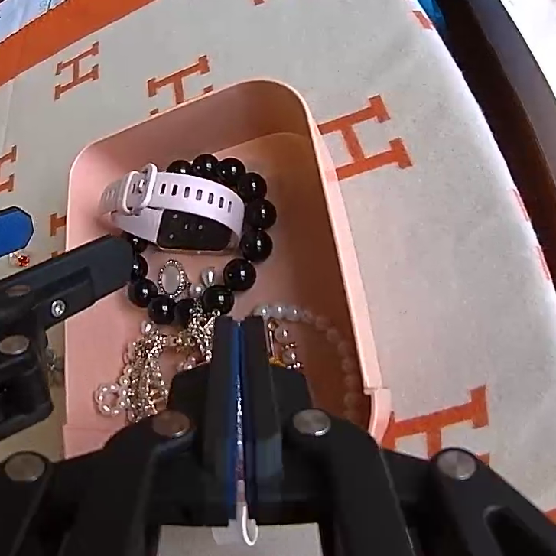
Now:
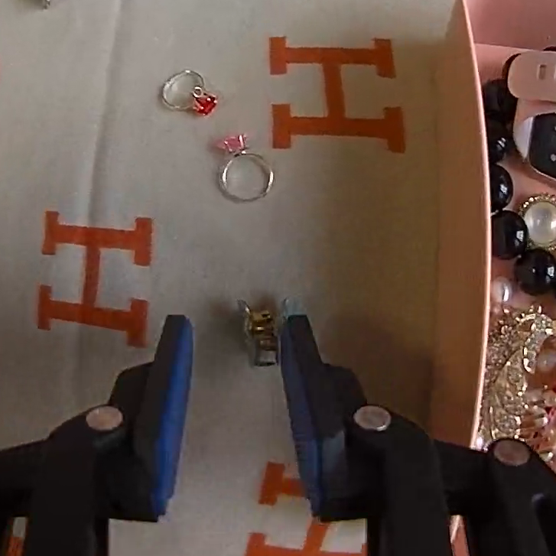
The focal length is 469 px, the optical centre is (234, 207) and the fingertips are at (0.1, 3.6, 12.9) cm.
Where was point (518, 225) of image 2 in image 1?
[145, 285]
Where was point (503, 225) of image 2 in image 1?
[133, 288]
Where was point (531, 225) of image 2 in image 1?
[163, 282]
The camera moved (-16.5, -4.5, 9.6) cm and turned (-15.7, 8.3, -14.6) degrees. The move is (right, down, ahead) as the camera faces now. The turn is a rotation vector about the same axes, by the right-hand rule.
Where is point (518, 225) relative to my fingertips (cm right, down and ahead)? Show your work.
In image 1: (145, 285)
Lens distortion: too large to triangulate
Estimated depth ≈ 12.3 cm
Right of the camera ≈ 8.6 cm
Down from the camera ≈ 0.5 cm
Offset = (right, down, depth) − fingertips = (8.6, 0.5, 12.3) − (0.1, 3.6, 12.9) = (8.5, -3.1, -0.6) cm
Between the fingers? no
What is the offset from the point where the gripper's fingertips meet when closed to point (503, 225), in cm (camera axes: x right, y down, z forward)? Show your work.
In image 1: (133, 288)
Lens distortion: too large to triangulate
Estimated depth ≈ 12.4 cm
Right of the camera ≈ 8.1 cm
Down from the camera ≈ 0.5 cm
Offset = (right, down, depth) − fingertips = (8.1, 0.5, 12.4) − (0.1, 3.6, 12.9) = (8.0, -3.1, -0.5) cm
Between the fingers? no
